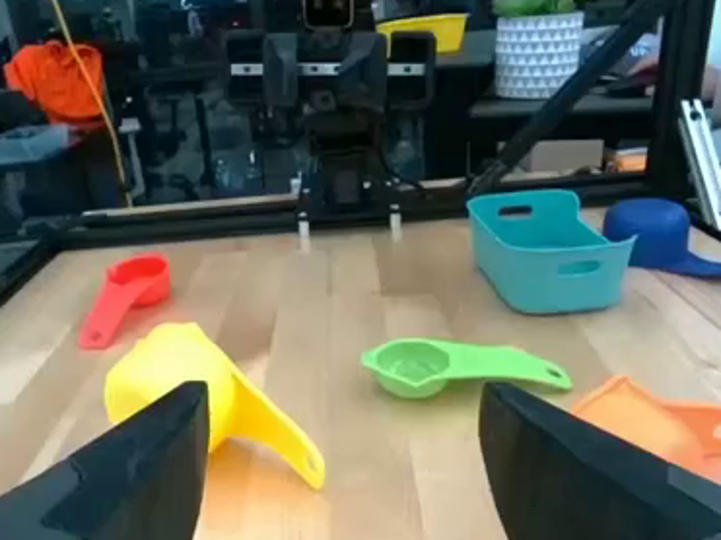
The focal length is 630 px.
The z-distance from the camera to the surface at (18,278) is 25.8 inches.
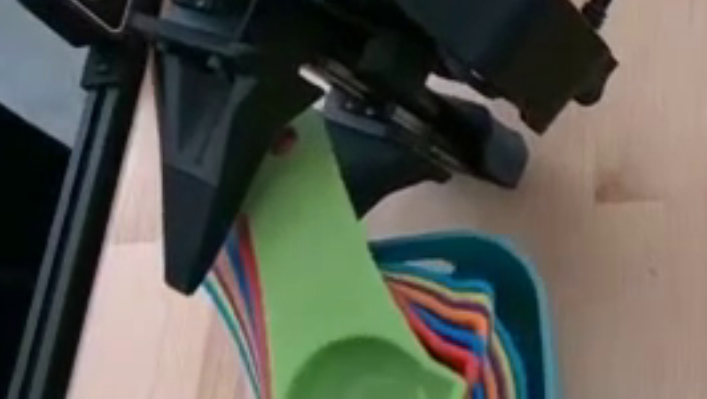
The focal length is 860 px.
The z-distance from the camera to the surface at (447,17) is 9.5 inches.
